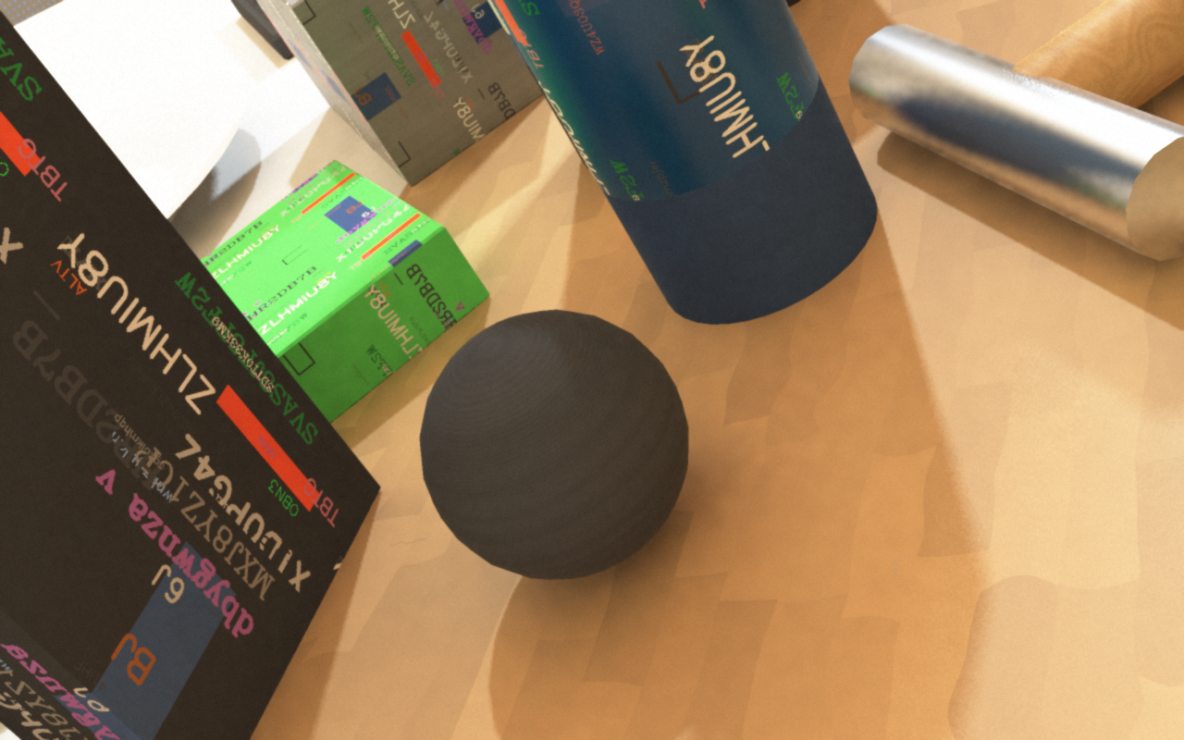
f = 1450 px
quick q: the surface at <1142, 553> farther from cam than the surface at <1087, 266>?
no
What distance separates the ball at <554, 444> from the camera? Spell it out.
twenty-eight centimetres
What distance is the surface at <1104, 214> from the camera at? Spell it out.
thirty centimetres
